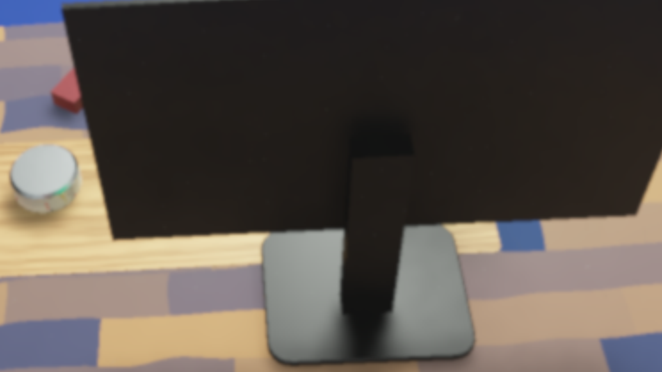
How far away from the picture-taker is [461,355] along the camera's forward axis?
1.142m

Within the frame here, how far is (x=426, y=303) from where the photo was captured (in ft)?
3.859

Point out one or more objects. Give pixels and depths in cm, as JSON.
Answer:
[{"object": "can", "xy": [45, 178], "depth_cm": 122.7}, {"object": "monitor", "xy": [358, 114], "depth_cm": 94.2}]

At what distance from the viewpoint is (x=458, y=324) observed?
116.2 cm

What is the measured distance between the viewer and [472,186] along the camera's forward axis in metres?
1.042

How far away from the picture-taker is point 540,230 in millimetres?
1253

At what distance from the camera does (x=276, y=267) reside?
1.195 metres

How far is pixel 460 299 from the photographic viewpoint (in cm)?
118.1

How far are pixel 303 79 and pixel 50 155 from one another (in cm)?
47.6

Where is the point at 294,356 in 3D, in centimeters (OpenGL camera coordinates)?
(-4.0, -17.9, -113.0)

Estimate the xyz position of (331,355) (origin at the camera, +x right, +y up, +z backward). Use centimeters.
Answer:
(-0.1, -17.7, -113.3)

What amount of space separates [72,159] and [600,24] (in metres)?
0.651

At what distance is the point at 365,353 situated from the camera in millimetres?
1136
